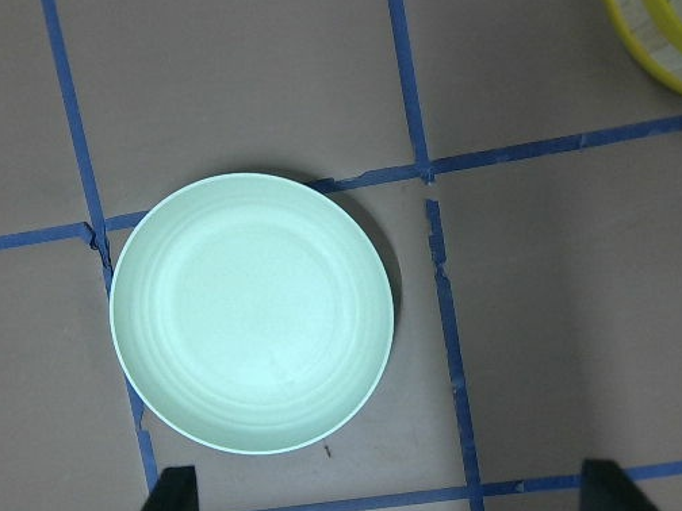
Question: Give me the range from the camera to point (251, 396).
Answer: 462 millimetres.

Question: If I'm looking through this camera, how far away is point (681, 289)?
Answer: 430 millimetres.

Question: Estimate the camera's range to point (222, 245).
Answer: 451 millimetres.

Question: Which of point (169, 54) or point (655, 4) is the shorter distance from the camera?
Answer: Point (655, 4).

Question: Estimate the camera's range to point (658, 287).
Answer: 431 millimetres.

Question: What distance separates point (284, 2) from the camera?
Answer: 431 millimetres.

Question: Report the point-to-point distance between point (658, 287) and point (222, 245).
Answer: 304 millimetres.

